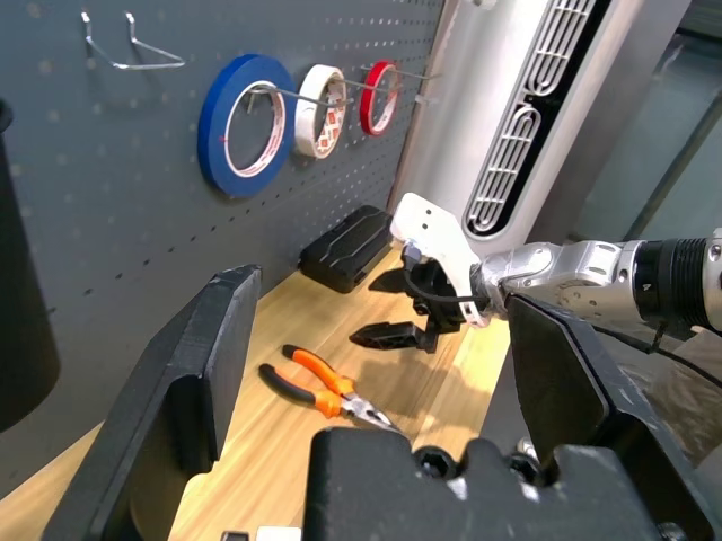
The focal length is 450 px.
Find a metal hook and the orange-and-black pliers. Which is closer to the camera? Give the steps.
Metal hook: at (137, 42), depth ~ 25.7 cm
Orange-and-black pliers: at (340, 400), depth ~ 43.2 cm
Depths: 25.7 < 43.2
Closer to the camera: metal hook
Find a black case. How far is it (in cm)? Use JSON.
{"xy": [342, 256], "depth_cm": 57.3}
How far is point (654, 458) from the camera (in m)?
0.071
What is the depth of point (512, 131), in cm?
90.1
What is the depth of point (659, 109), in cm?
150.3
